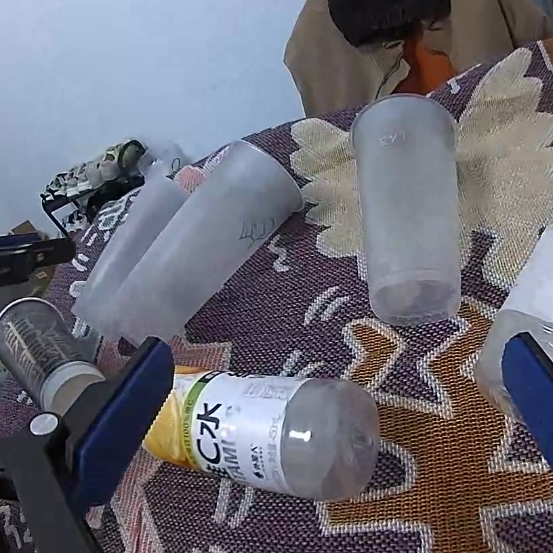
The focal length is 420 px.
Question: Scanning this image right to left, as in Arabic, would you reach the frosted cup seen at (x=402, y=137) before or after the centre?
Answer: Before.

Question: If the left and right halves of the photo were swapped, would the part of the woven patterned cloth seen at (x=462, y=528) end up in the right half?
Answer: No.

